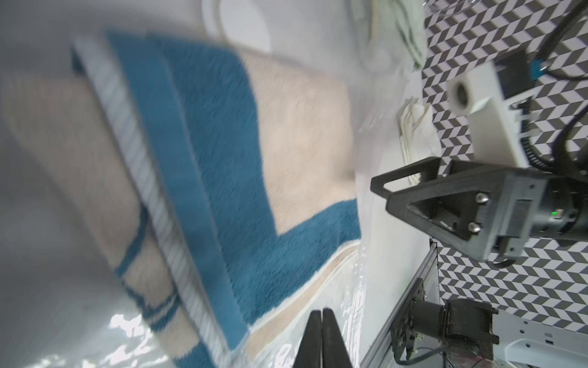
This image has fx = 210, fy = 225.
between point column 427, row 332 and point column 319, row 312 which is further from camera
[A] point column 319, row 312
[B] point column 427, row 332
B
Along the viewing direction, how far away is point column 188, row 28?
[A] 0.13 meters
[B] 0.27 meters
[C] 0.06 meters
[D] 0.58 meters
A
Who's closer to the camera, point column 114, row 113 or point column 452, row 101?
[A] point column 452, row 101
[B] point column 114, row 113
B
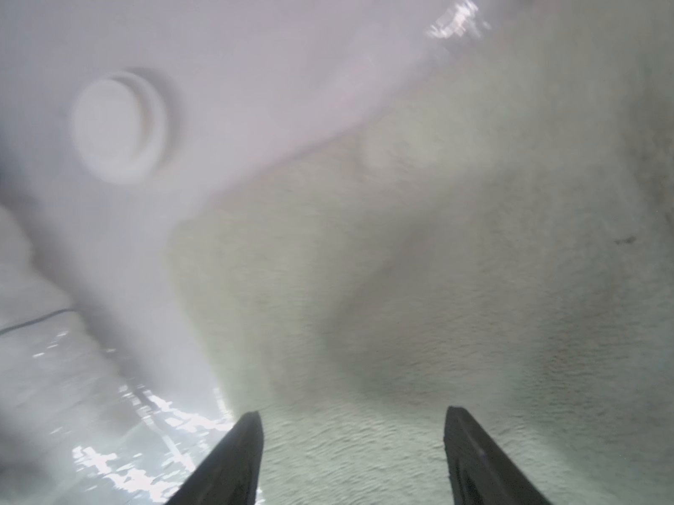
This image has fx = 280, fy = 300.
Along the viewing direction, how far away is point column 63, row 130?
[A] 0.09 meters
[B] 0.06 meters
[C] 0.14 meters
C
